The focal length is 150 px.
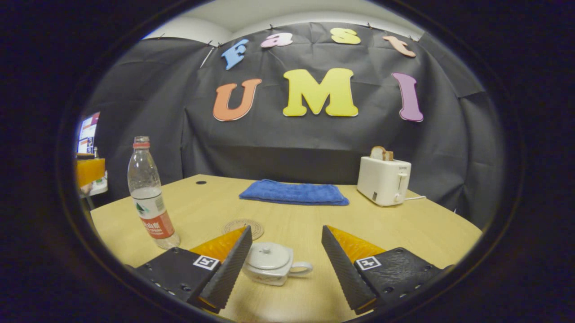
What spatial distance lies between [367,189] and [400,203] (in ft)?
0.49

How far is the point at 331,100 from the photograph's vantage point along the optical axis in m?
0.59

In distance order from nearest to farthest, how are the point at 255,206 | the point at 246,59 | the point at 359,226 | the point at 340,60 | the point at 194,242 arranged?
1. the point at 194,242
2. the point at 359,226
3. the point at 255,206
4. the point at 340,60
5. the point at 246,59

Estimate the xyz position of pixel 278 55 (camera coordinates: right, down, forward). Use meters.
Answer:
(-0.060, -0.742, 0.636)

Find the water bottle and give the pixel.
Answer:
(149, 200)

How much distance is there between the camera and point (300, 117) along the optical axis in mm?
631

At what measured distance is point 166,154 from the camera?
27.13 inches

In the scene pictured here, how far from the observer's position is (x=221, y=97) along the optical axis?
739 millimetres

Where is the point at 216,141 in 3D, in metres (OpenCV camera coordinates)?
(-0.404, -0.144, 0.735)

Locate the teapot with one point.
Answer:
(272, 262)

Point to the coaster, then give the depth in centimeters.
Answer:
(237, 224), 29.9 centimeters

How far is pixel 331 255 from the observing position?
10.3 centimetres

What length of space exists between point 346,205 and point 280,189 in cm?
24.3

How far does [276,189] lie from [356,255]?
0.46 meters

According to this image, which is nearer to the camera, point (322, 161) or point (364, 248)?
point (364, 248)

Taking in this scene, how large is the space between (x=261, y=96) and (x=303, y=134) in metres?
0.33

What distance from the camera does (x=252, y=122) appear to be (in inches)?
27.32

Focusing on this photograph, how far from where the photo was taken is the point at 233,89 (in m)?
0.72

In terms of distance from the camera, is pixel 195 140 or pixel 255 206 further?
pixel 195 140

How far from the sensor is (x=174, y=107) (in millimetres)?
699
